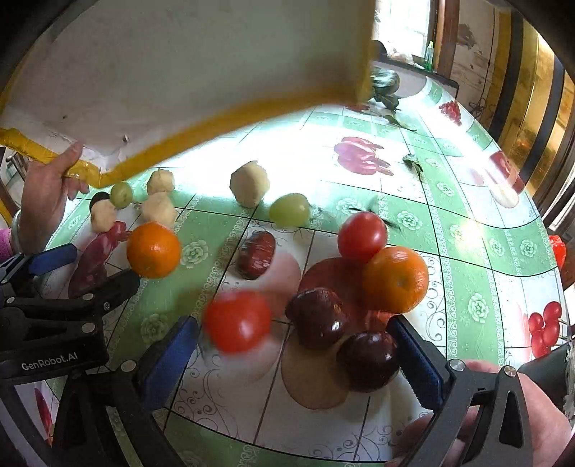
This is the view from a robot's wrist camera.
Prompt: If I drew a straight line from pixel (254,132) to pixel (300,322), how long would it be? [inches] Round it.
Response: about 10 inches

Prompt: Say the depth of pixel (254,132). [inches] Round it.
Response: about 10 inches

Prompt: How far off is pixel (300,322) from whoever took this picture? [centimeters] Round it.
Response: about 10 centimeters

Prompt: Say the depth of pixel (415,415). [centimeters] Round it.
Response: about 8 centimeters

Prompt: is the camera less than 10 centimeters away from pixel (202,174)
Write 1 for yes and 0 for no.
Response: 0

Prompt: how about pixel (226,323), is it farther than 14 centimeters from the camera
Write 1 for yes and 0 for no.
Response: 0

